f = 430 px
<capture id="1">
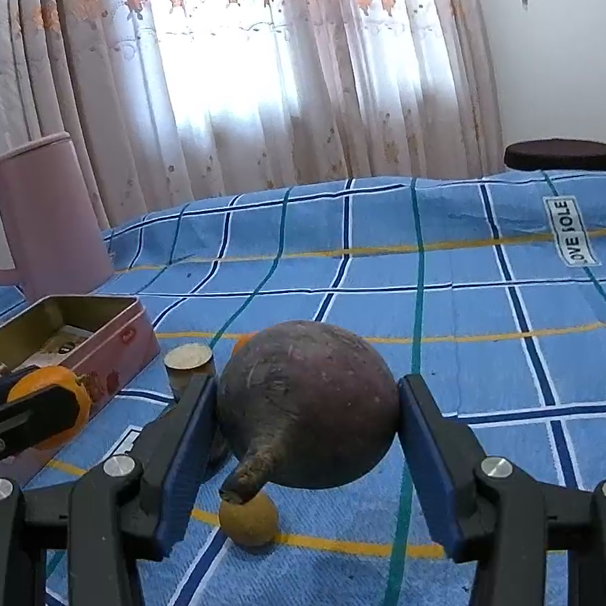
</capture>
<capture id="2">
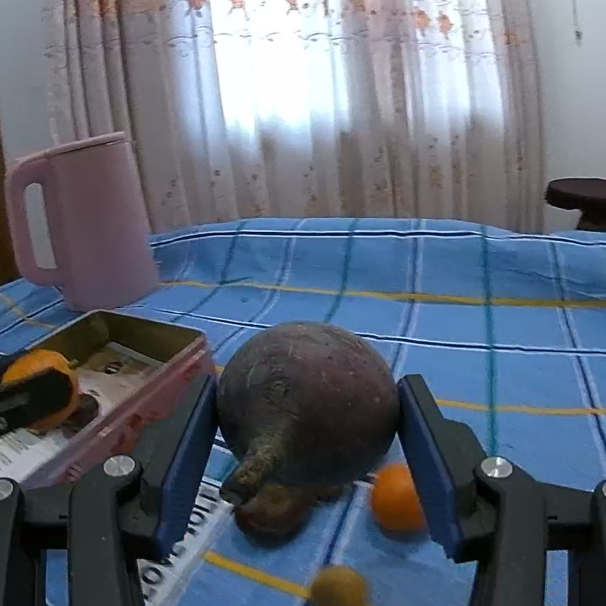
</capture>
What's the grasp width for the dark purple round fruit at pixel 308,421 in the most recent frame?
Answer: 4.6 centimeters
